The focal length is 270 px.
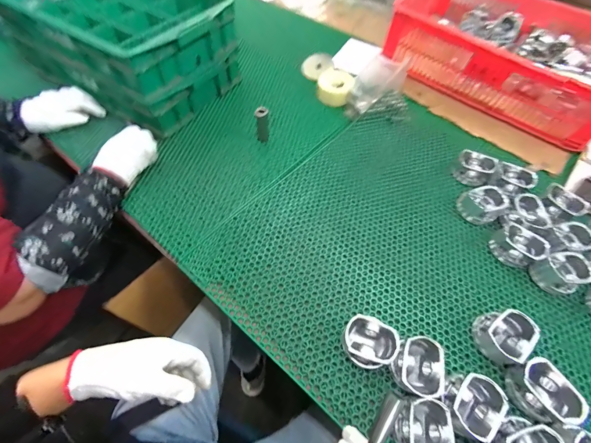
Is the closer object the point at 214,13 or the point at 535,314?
the point at 535,314

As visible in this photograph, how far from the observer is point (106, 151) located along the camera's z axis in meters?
0.54

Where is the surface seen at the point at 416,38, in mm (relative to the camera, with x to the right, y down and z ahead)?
(397, -599, 885)

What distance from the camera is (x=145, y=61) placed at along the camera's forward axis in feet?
1.70

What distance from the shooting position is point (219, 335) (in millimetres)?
599

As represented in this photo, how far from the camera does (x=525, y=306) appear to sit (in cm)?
47.5

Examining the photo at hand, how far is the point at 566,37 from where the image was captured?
805 millimetres

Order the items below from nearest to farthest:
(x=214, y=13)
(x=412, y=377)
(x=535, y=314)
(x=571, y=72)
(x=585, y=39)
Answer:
1. (x=412, y=377)
2. (x=535, y=314)
3. (x=214, y=13)
4. (x=571, y=72)
5. (x=585, y=39)

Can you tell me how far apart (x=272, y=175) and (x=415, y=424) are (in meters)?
0.49

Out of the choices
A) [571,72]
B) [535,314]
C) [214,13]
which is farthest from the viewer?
[571,72]

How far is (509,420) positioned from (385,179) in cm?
45.2

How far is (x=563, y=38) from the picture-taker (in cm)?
80.8

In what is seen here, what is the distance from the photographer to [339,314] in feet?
1.50

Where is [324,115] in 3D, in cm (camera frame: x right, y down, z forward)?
(7.6, -28.0, 71.4)

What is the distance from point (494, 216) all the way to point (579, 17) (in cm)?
79.0

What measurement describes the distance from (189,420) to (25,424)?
27.4 cm

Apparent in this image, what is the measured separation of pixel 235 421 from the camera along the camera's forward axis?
2.933ft

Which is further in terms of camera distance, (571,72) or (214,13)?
(571,72)

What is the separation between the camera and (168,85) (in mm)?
576

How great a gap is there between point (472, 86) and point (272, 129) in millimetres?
553

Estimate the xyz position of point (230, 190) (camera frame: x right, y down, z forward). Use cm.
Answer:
(-14.0, -6.7, 57.8)

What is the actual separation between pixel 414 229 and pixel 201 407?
0.54m

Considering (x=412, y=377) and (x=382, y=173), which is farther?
(x=382, y=173)
